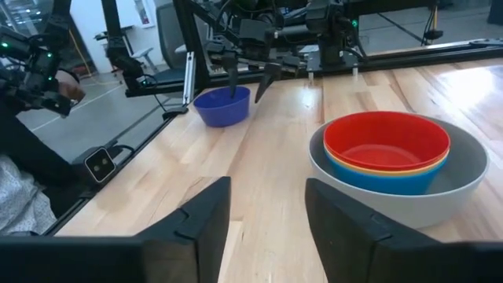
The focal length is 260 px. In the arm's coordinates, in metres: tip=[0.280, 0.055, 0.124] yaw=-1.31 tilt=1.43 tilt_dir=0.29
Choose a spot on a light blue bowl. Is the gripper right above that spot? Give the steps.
Light blue bowl: at (376, 179)
Going straight down, the gripper lands: below the picture
Offset right in the picture: about 0.090 m
Offset up in the picture: about 0.097 m
Picture right, in the arm's axes = (cos(yaw), sin(yaw)) = (cos(-1.31), sin(-1.31)) = (0.258, -0.966)
Picture up, in the arm's axes = (-sin(yaw), cos(yaw)) = (0.966, 0.258)
Move = offset right * picture right + offset up * picture up = 0.090 * (0.258, -0.966) + 0.097 * (0.966, 0.258) = (0.117, -0.062) m
New position = tip + move = (0.280, 0.055) + (0.117, -0.062) = (0.397, -0.007) m
Distance to move = sqrt(0.117^2 + (-0.062)^2) = 0.132 m
Lined up (within 0.02 m)? 0.132 >= 0.02, so no
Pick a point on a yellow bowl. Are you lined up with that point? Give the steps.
Yellow bowl: at (429, 167)
Going straight down, the gripper lands: below the picture
Offset right in the picture: about 0.134 m
Offset up in the picture: about 0.097 m
Picture right, in the arm's axes = (cos(yaw), sin(yaw)) = (cos(-1.31), sin(-1.31)) = (0.258, -0.966)
Picture up, in the arm's axes = (-sin(yaw), cos(yaw)) = (0.966, 0.258)
Move = offset right * picture right + offset up * picture up = 0.134 * (0.258, -0.966) + 0.097 * (0.966, 0.258) = (0.128, -0.104) m
New position = tip + move = (0.280, 0.055) + (0.128, -0.104) = (0.408, -0.049) m
Distance to move = sqrt(0.128^2 + (-0.104)^2) = 0.165 m
Lined up (within 0.02 m)? 0.165 >= 0.02, so no
